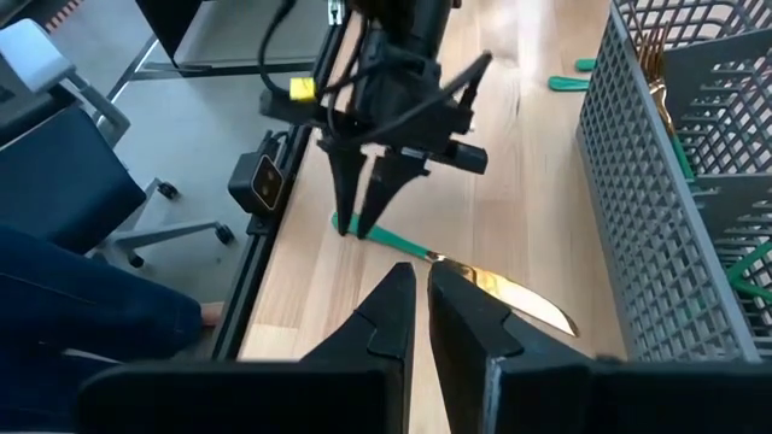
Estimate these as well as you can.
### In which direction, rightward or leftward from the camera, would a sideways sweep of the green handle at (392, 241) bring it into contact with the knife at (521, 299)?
rightward

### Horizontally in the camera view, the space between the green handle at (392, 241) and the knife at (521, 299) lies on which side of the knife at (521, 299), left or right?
left

